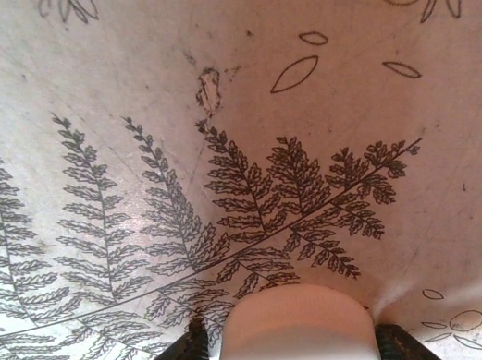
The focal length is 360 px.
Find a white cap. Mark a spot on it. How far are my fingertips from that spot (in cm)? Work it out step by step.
Where the fingertips would meet: pixel (292, 345), depth ~ 9.6 cm
White cap: pixel (301, 357), depth ~ 8.1 cm
Forward = object depth - fingertip depth = 8.1 - 9.6 = -1.5 cm
Right of the fingertips ~ 0.2 cm
Down from the fingertips ~ -0.2 cm
Distance = sqrt(forward**2 + right**2 + down**2) = sqrt((-1.5)**2 + 0.2**2 + (-0.2)**2) = 1.5 cm
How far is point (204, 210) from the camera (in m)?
0.074
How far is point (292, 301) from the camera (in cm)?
8.2
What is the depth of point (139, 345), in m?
0.096
